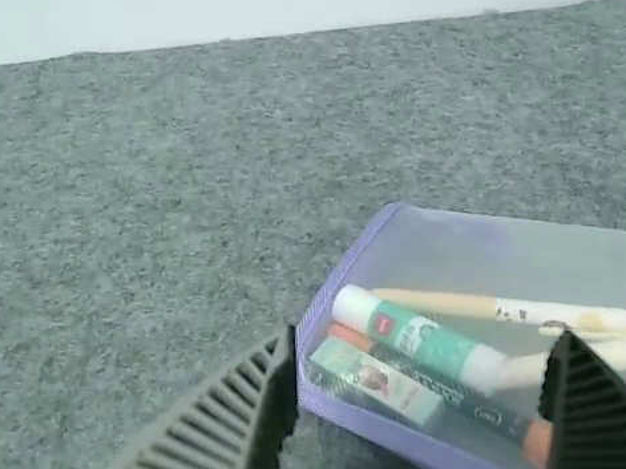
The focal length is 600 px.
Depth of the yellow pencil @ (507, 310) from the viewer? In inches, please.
It's about 10.3 in away.
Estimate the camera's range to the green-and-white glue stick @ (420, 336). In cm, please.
It's 25.9 cm away.
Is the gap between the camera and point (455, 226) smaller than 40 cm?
yes
